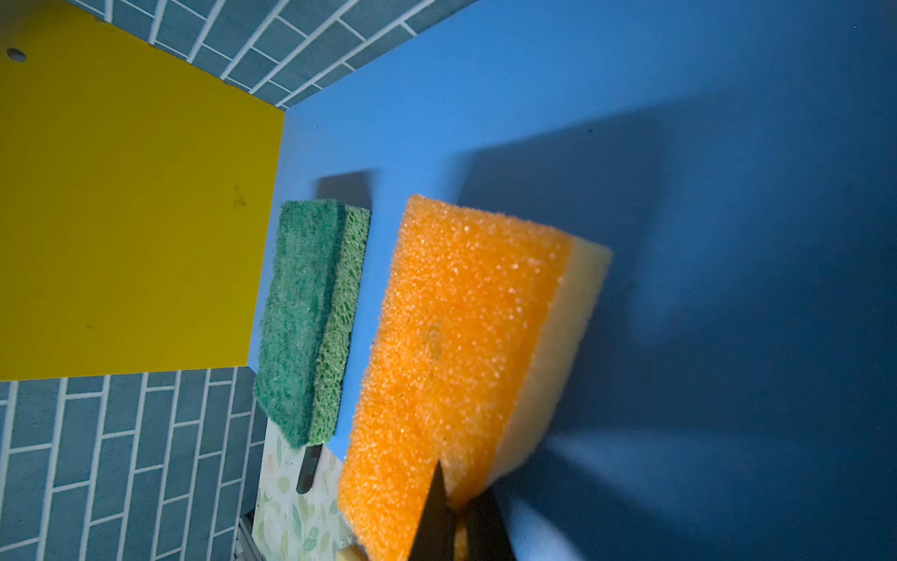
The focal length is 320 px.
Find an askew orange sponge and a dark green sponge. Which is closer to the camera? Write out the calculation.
Askew orange sponge: pixel (493, 289), depth: about 7.5 cm
Dark green sponge: pixel (322, 230), depth: about 15.8 cm
Depths: 7.5 < 15.8
Closer to the camera: askew orange sponge
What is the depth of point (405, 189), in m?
0.15
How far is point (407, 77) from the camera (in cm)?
15.4
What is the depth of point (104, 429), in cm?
48.2
